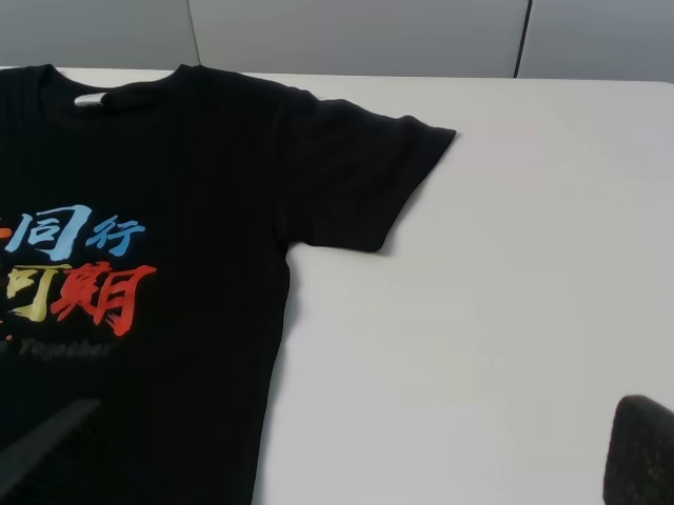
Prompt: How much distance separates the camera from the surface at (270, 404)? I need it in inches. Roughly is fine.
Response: 16 in

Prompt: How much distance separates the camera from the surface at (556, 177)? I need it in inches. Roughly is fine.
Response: 22 in

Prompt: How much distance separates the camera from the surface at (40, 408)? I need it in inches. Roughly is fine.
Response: 16 in

